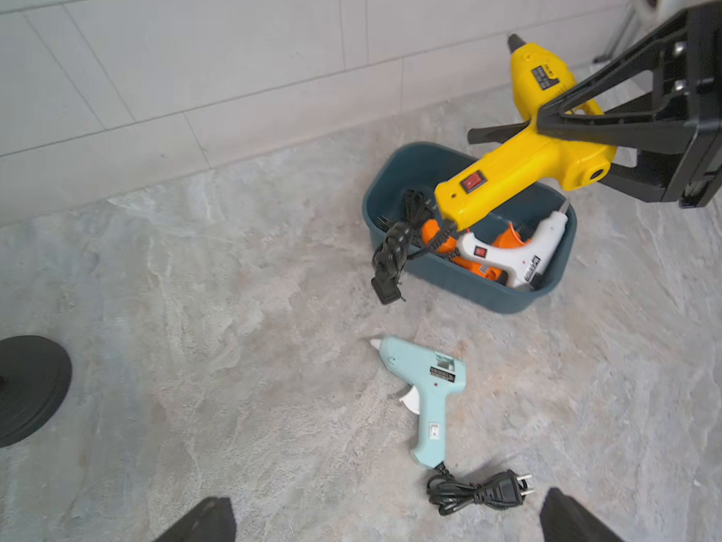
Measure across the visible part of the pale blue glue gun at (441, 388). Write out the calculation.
Physical size ≈ 6.9 cm
Edge pixels: (403, 403), (466, 380)
Apparent size = √((466 - 403)² + (403 - 380)²) = 67 px
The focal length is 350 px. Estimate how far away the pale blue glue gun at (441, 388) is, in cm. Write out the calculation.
Depth = focal length · physical size / apparent size = 350 · 6.9 / 67 = 36.0 cm
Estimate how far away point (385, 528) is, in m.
0.32
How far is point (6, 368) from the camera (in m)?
0.36
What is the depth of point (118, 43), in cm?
38.0
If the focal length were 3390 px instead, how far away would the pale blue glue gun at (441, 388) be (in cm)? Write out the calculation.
Depth = focal length · physical size / apparent size = 3390 · 6.9 / 67 = 349.1 cm
